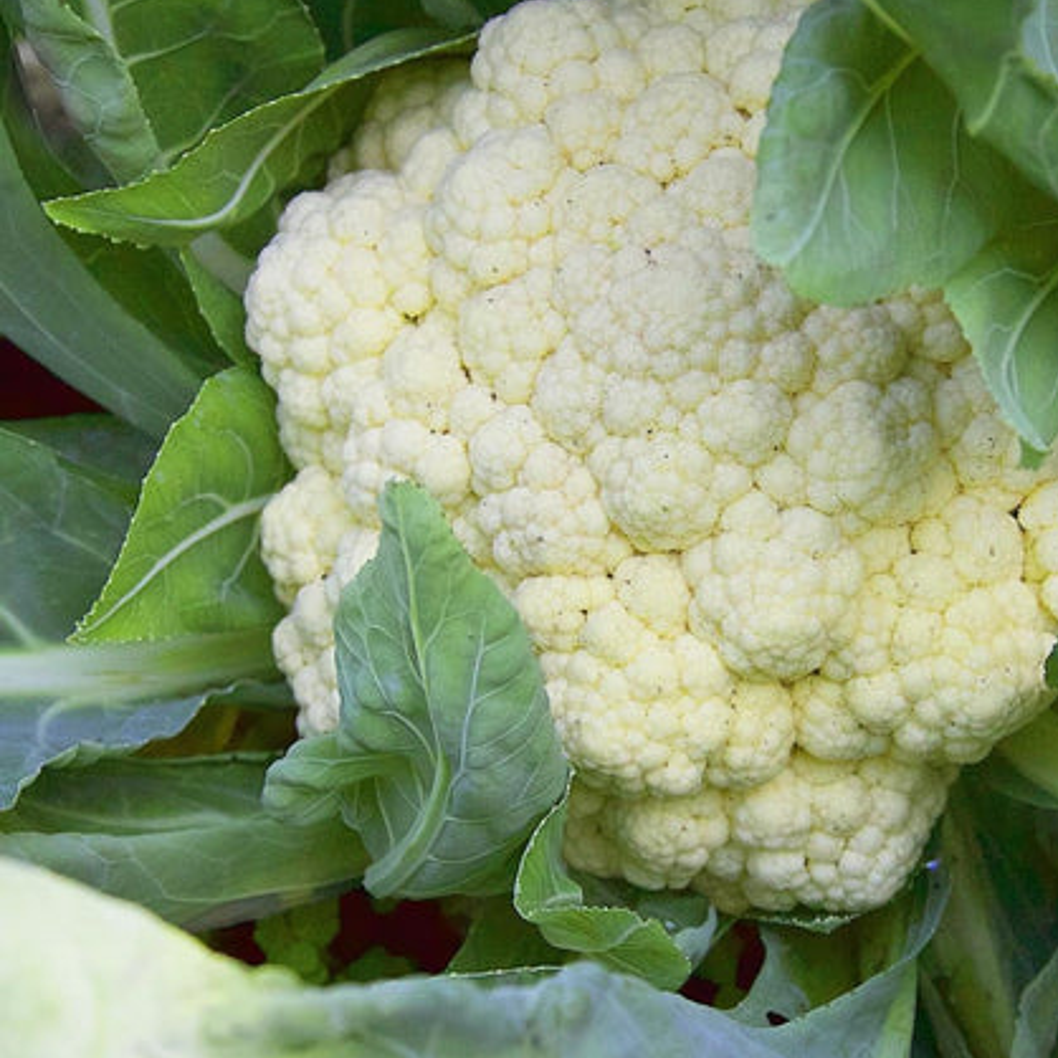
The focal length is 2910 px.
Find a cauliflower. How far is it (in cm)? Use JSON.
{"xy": [674, 439], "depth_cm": 58.2}
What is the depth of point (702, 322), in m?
0.578
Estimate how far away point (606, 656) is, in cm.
59.0
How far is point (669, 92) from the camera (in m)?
0.602
